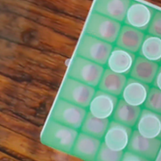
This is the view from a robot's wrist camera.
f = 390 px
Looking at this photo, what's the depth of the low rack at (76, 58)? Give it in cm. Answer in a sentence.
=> It's 28.7 centimeters away.
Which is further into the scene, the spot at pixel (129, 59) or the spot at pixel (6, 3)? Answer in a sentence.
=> That's the spot at pixel (6, 3).
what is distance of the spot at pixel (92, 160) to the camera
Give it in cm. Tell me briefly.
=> Close to 28.8 centimeters.
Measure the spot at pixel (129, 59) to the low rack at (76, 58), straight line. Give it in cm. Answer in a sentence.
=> The distance is about 4.1 centimeters.
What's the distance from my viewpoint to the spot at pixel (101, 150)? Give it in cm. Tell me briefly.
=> Looks like 28.6 centimeters.
